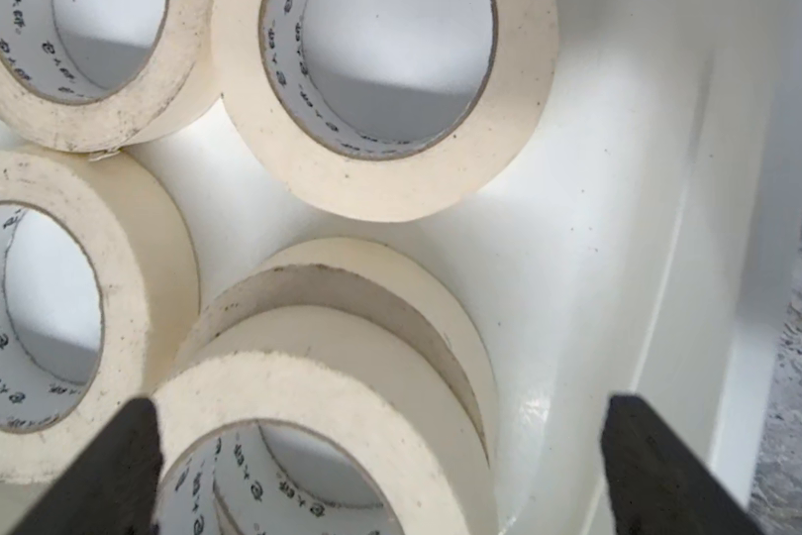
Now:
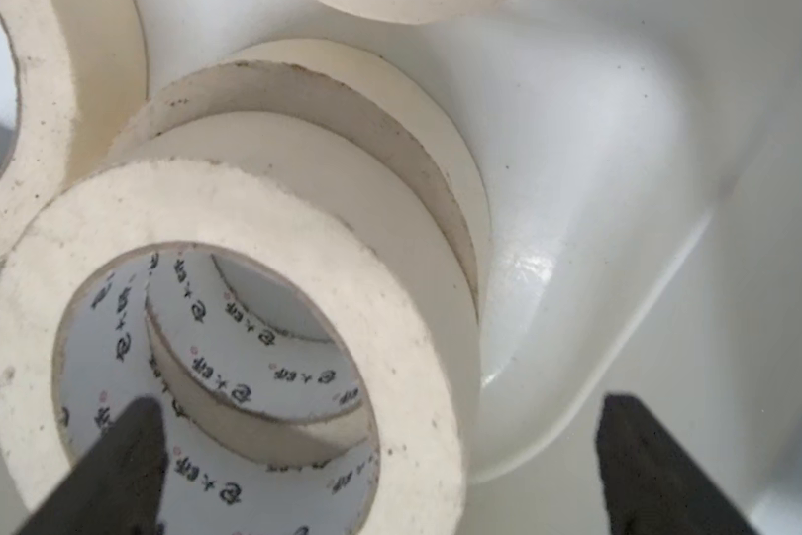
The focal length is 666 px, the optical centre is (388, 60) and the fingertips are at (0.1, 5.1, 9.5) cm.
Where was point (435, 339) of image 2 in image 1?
[447, 471]
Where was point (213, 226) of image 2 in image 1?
[270, 403]
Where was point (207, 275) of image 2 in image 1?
[261, 458]
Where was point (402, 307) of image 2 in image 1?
[418, 448]
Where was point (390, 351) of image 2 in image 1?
[414, 487]
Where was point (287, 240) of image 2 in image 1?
[326, 406]
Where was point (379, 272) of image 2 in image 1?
[398, 422]
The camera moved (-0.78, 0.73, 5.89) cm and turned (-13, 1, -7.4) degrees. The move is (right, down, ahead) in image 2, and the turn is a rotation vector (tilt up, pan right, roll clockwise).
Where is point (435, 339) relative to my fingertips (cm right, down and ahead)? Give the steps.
Same point in image 1: (447, 471)
Lens distortion: small, but non-square pixels can throw off triangulation
Depth ~ 13.7 cm
Right of the camera ~ 1.0 cm
Down from the camera ~ 5.4 cm
From the fingertips = (right, down, depth) - fingertips = (1.0, 5.4, 13.7) - (0.1, 5.1, 9.5) = (0.9, 0.3, 4.2) cm
Between the fingers? no
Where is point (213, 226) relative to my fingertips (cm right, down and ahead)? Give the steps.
Same point in image 1: (270, 403)
Lens distortion: small, but non-square pixels can throw off triangulation
Depth ~ 14.2 cm
Right of the camera ~ -3.7 cm
Down from the camera ~ 3.3 cm
From the fingertips = (right, down, depth) - fingertips = (-3.7, 3.3, 14.2) - (0.1, 5.1, 9.5) = (-3.8, -1.8, 4.7) cm
Between the fingers? no
